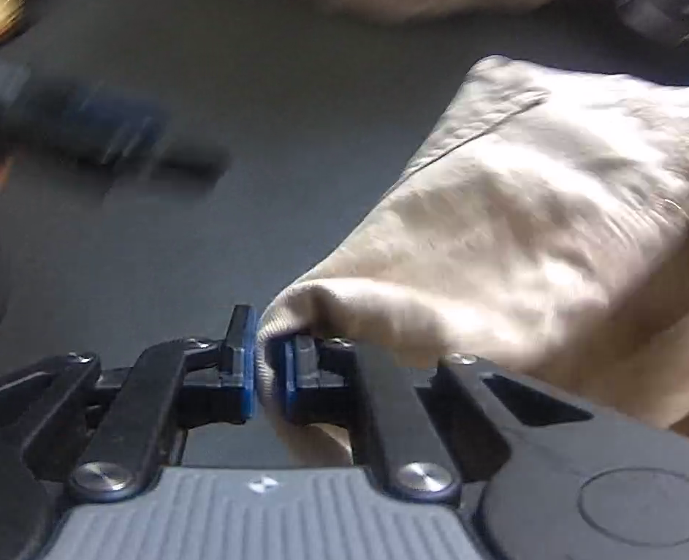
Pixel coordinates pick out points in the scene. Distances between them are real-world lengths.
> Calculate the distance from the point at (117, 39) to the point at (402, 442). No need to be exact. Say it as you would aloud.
five hundred fifty-nine millimetres
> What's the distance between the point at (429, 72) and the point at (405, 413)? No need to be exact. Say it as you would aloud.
three hundred sixty millimetres
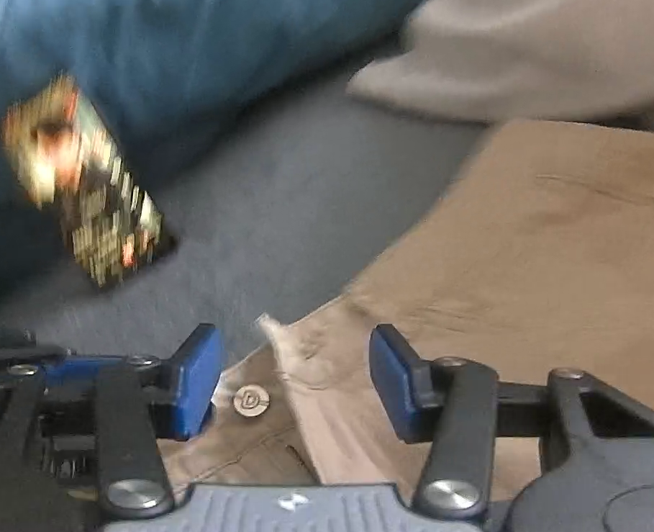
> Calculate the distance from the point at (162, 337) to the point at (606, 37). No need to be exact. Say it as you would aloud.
two hundred ninety-eight millimetres
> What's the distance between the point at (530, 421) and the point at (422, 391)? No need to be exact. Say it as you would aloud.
twenty-two millimetres
